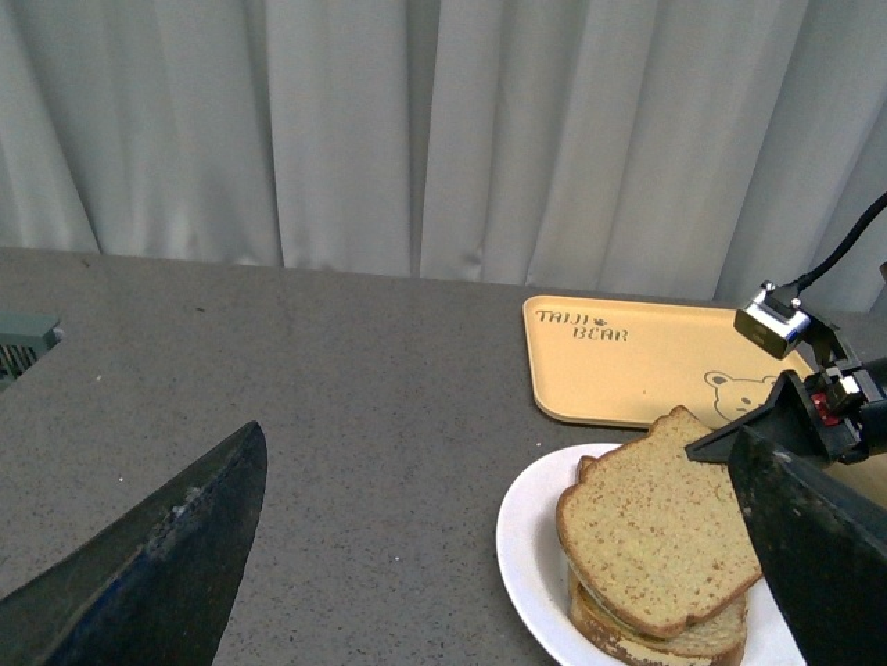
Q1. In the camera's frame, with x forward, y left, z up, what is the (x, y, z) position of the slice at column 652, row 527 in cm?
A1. (34.2, -13.0, -11.6)

